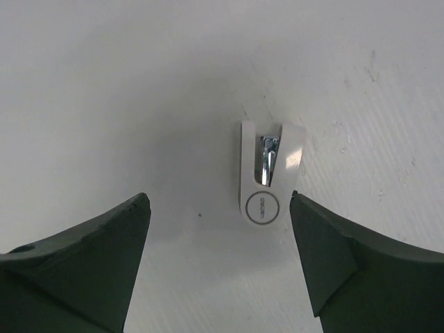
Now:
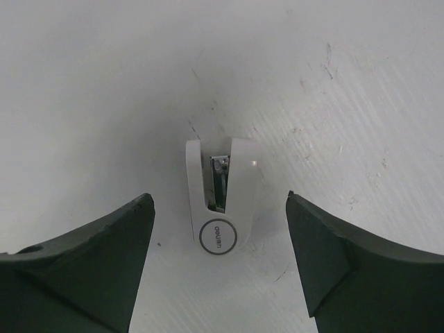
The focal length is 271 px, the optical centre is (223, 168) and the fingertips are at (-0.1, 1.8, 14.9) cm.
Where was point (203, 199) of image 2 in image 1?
[253, 172]
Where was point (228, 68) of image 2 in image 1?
[282, 63]
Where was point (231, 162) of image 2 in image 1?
[281, 143]
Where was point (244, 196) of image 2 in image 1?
[289, 174]
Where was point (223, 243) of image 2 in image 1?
[266, 213]
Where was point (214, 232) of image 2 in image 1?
[259, 203]
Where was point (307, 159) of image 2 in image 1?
[344, 151]
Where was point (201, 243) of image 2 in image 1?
[246, 212]
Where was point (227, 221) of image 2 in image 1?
[272, 194]
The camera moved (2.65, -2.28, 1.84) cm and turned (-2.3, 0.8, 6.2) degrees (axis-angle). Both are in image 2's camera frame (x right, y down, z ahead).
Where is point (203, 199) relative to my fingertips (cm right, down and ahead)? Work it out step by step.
In image 1: (253, 172)
Lens distortion: small
With the camera's turn undone = (253, 172) rotated by (2.3, -0.8, -6.2) degrees = (249, 158)
Disparity in x = 249 − 203 = 46 px
Pixels from centre = 249 − 223 = 26 px
Depth = (focal length × move right − pixels from centre × move ahead) ÷ disparity = (271 × 2.65 − 26 × 1.84) ÷ 46 = (718.15 − 47.84) ÷ 46 = 670.31 ÷ 46 = 14.6 cm
Right of the camera = (x − centre x) × depth ÷ focal length = (203 − 223) × 14.6 ÷ 271 = -1.1 cm
Down from the camera = (y − centre y) × depth ÷ focal length = (199 − 168) × 14.6 ÷ 271 = 1.7 cm
Offset = (right, down, depth) − fingertips = (-1.1, 1.7, 14.6) − (-0.1, 1.8, 14.9) = (-1.0, -0.1, -0.3) cm
Would closing now pinch that exact spot? yes
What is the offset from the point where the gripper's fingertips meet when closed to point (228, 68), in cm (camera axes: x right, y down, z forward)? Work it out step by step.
In image 1: (282, 63)
Lens distortion: small
With the camera's turn undone = (282, 63) rotated by (2.3, -0.8, -6.2) degrees = (267, 45)
Disparity in x = 267 − 228 = 39 px
Pixels from centre = 267 − 223 = 44 px
Depth = (focal length × move right − pixels from centre × move ahead) ÷ disparity = (271 × 2.65 − 44 × 1.84) ÷ 39 = (718.15 − 80.96) ÷ 39 = 637.19 ÷ 39 = 16.3 cm
Right of the camera = (x − centre x) × depth ÷ focal length = (228 − 223) × 16.3 ÷ 271 = 0.3 cm
Down from the camera = (y − centre y) × depth ÷ focal length = (68 − 168) × 16.3 ÷ 271 = -6.0 cm
Offset = (right, down, depth) − fingertips = (0.3, -6.0, 16.3) − (-0.1, 1.8, 14.9) = (0.4, -7.8, 1.4) cm
Would closing now pinch that exact spot? no
